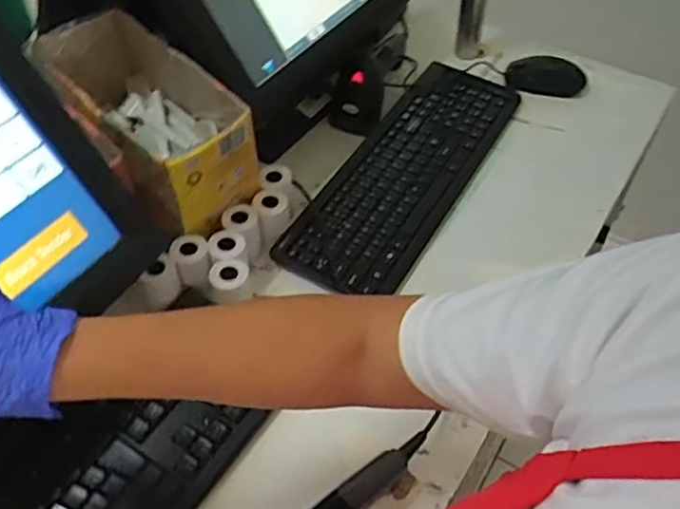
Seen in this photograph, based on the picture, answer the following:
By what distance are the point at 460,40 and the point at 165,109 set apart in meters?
0.56

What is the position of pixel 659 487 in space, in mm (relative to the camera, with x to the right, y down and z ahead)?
(108, 79, 220)

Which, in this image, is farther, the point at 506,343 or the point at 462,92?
the point at 462,92

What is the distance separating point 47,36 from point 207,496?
20.29 inches

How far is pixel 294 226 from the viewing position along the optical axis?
72.6cm

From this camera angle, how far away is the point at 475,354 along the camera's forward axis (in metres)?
0.33

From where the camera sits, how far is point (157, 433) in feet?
1.89

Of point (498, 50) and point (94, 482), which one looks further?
point (498, 50)

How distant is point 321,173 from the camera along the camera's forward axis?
868 mm

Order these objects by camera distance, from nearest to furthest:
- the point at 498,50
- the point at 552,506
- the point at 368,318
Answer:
the point at 552,506, the point at 368,318, the point at 498,50

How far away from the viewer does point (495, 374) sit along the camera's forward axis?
0.32 metres

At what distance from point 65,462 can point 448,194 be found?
496 millimetres

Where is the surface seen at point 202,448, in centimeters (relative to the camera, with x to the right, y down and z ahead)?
(-12.0, 17.0, 56.8)

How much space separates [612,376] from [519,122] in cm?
67.1

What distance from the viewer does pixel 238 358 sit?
0.39m

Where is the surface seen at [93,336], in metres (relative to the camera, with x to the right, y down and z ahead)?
(-0.140, 0.047, 0.369)

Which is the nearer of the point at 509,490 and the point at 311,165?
the point at 509,490

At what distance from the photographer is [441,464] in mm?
585

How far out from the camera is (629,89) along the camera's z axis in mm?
945

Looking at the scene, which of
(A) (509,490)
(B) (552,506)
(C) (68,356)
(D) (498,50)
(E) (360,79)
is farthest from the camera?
(D) (498,50)

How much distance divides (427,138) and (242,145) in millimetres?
277

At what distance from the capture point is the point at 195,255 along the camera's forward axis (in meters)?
0.67

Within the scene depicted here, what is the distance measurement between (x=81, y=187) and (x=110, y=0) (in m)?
0.27
